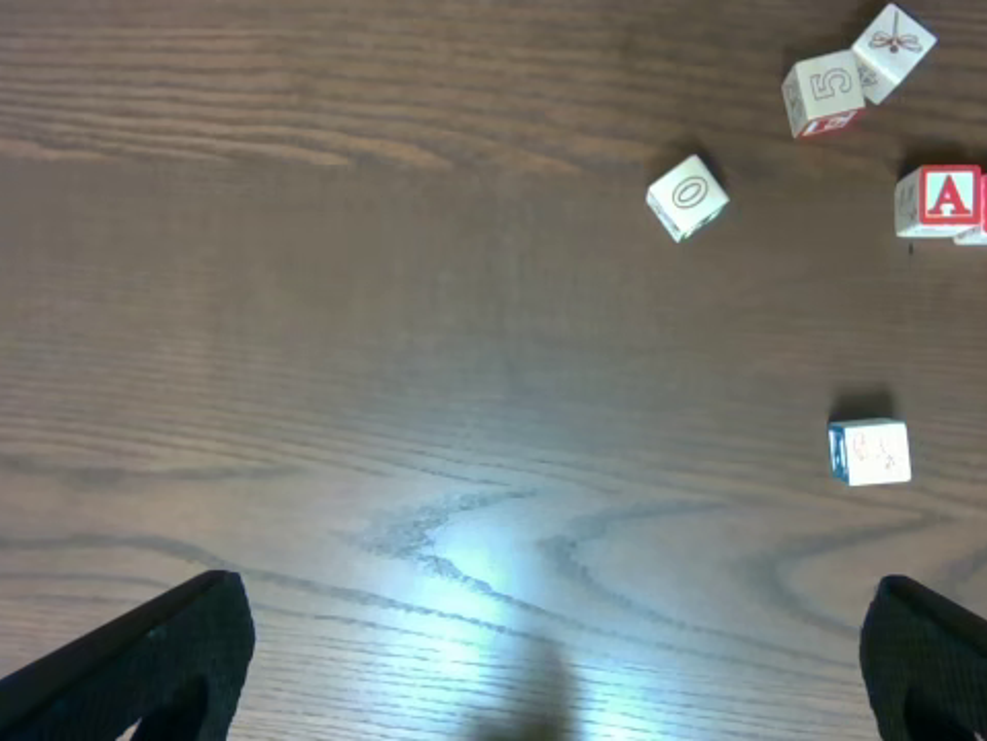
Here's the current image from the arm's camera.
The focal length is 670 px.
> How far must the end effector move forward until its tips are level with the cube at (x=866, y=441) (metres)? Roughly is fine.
around 0.22m
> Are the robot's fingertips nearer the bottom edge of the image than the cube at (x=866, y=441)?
yes
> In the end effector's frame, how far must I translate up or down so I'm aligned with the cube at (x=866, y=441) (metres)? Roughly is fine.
down by 0.11m
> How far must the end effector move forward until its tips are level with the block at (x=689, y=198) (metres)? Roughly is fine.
around 0.28m
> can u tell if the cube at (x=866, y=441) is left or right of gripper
right
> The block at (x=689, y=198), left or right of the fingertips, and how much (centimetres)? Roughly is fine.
right by 7cm
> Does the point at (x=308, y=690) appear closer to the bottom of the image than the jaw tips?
yes
